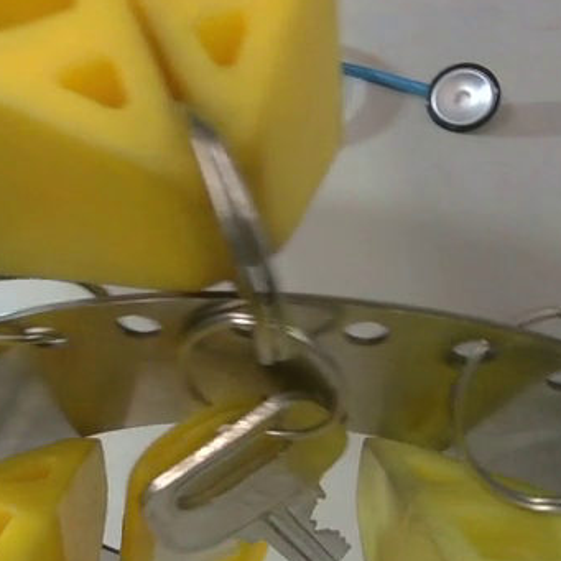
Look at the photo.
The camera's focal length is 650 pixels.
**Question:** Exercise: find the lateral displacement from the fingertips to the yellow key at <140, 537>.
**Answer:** Left: 0.5 in.

